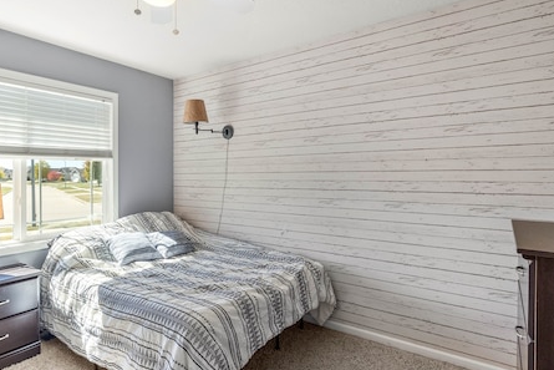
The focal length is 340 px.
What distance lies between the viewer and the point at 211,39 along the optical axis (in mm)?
2834

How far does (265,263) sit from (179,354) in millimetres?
1204

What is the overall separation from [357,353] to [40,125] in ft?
10.3

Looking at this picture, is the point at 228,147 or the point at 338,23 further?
the point at 228,147

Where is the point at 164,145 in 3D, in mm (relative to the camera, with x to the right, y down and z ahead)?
(-1304, -463, 3898)

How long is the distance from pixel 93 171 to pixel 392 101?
2.80 m

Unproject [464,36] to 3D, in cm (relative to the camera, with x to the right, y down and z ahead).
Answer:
(123, -98, 235)

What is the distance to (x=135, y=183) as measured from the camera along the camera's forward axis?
3.56m

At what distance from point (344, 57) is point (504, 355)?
234 cm

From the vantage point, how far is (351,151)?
2812 millimetres

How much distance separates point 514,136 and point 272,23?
70.8 inches

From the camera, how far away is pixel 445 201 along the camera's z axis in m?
2.46

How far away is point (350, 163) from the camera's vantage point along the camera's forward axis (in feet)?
9.26

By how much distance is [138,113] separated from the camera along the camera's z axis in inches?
141

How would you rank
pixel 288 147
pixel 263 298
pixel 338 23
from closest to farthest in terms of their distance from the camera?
pixel 263 298 → pixel 338 23 → pixel 288 147

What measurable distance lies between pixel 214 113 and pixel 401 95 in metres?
1.88

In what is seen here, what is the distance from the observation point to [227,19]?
2.49m

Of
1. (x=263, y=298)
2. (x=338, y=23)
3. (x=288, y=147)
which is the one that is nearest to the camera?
(x=263, y=298)

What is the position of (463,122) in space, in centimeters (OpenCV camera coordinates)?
(123, -42, 237)

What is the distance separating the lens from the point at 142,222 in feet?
11.0

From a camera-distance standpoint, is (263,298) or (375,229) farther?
(375,229)

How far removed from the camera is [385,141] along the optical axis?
8.75ft

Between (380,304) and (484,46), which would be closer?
(484,46)
